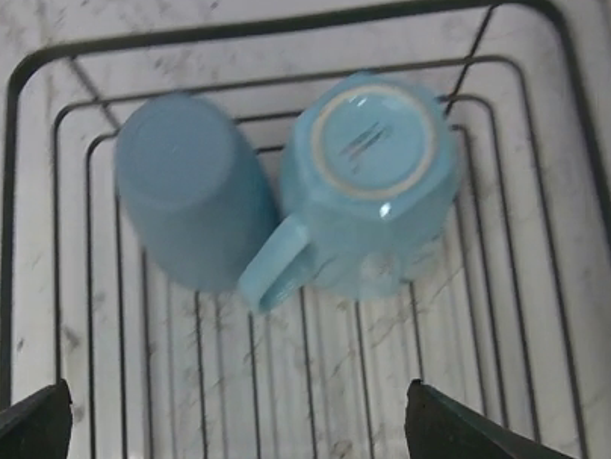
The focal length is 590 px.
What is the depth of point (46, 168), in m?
0.391
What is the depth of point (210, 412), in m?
0.350
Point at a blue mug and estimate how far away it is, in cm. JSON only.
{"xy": [369, 165], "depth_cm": 22.4}
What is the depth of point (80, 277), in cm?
37.5
